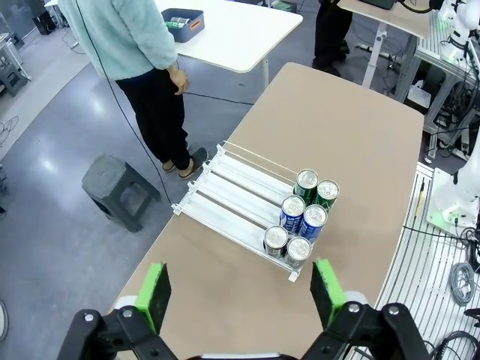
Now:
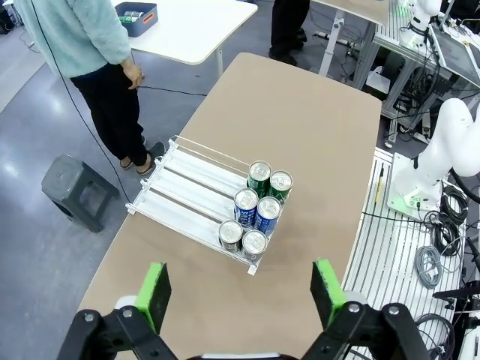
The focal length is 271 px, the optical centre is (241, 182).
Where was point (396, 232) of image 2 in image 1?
[433, 248]
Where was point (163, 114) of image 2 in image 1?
[206, 120]
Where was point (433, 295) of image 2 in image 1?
[464, 313]
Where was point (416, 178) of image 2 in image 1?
[455, 194]
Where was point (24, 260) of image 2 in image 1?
[58, 254]
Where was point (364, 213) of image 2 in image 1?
[404, 227]
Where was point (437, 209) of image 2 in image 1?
[474, 226]
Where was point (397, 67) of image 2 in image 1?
[437, 81]
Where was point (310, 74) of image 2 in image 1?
[353, 85]
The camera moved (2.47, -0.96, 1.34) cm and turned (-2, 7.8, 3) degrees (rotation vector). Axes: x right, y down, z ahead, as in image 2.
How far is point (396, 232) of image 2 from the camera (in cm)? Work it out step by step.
Same point in image 1: (433, 248)
Lens distortion: too large to triangulate
Estimated depth ≈ 82.3 cm
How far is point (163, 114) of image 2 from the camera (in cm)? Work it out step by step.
Same point in image 1: (206, 120)
Lens distortion: small
With the camera's turn undone = (206, 120) rotated by (2, -7.8, -3) degrees = (163, 111)
Disparity in y = 111 − 114 = -3 px, too small to triangulate
Estimated depth ≈ 205.5 cm
